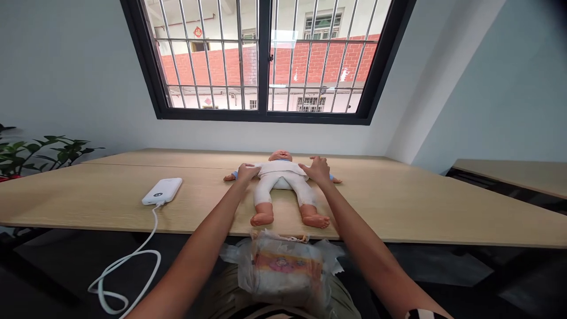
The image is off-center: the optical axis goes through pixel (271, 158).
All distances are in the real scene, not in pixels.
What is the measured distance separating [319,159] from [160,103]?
1086 mm

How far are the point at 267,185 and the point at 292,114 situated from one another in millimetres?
768

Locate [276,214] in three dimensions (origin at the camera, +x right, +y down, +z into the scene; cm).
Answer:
(1.4, 20.4, 38.6)

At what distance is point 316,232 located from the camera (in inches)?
12.44

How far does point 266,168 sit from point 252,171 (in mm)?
126

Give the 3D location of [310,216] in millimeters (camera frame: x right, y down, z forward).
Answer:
(93, 181, 331)

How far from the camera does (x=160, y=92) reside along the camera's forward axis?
873mm

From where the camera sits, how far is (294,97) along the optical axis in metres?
4.334

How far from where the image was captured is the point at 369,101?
0.890m

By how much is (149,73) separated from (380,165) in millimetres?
1555

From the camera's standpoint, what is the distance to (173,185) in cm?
46.9

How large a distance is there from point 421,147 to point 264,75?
3.535 feet

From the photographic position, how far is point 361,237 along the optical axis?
10.37 inches

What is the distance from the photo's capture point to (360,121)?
95.1 centimetres

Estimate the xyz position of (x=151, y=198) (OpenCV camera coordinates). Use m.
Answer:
(-0.345, 0.150, 0.401)

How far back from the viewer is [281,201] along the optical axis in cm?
43.8

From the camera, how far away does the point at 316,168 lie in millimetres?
413
